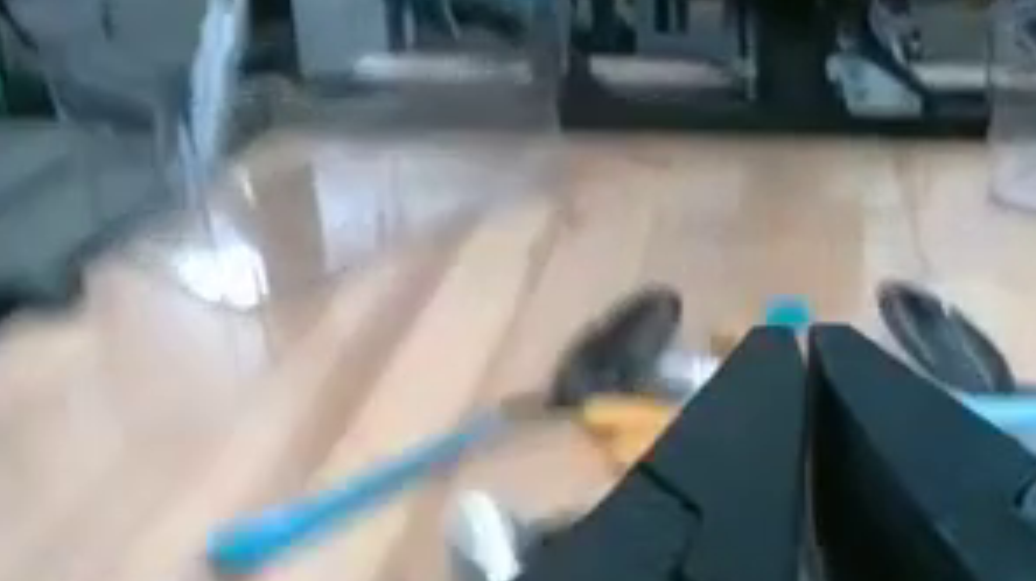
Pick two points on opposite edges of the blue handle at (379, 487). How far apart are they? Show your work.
Actual size ≈ 10.0 cm
Opposite edges: (210, 562), (482, 443)
Size in pixels = √((482 - 210)² + (562 - 443)²) = 297 px
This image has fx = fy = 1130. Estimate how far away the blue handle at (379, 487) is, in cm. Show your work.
Depth = focal length × actual size / size in pixels = 1130 × 10.0 / 297 = 38.0 cm
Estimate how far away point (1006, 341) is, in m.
0.493
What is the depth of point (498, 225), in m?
0.611
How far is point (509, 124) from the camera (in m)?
0.756
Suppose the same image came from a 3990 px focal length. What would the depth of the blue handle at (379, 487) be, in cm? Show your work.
Depth = focal length × actual size / size in pixels = 3990 × 10.0 / 297 = 134.3 cm
